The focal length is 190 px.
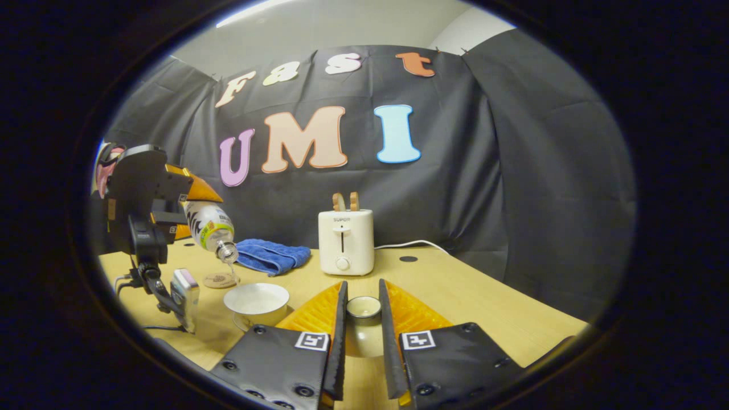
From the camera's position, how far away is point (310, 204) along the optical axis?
2.455 ft

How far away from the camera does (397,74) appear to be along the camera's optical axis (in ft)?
2.302

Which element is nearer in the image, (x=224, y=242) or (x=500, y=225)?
(x=224, y=242)

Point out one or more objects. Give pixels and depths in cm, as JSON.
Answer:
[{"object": "wooden table", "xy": [455, 290], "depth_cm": 30.3}, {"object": "coaster", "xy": [219, 279], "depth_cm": 30.3}, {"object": "white toaster", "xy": [345, 241], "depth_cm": 42.5}, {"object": "folded blue cloth", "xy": [270, 255], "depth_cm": 46.5}, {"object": "teacup lid", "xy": [363, 327], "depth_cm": 10.6}]

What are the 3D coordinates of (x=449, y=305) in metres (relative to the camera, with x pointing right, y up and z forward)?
(0.144, -0.190, 0.251)

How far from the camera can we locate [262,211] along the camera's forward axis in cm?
75.9

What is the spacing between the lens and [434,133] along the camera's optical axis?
2.271 feet

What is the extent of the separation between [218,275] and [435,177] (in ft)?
2.696

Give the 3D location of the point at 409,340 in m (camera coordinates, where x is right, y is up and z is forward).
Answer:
(0.019, -0.066, 0.060)

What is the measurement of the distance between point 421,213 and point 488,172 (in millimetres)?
369

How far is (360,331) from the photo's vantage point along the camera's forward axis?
10.3cm

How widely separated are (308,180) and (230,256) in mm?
589

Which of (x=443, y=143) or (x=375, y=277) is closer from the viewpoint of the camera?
(x=375, y=277)

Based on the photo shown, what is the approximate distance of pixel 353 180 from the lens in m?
0.740

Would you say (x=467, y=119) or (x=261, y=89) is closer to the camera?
(x=467, y=119)

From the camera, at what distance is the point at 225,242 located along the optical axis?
197mm

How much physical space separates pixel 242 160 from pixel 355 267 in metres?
0.815

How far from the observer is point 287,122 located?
2.368 feet
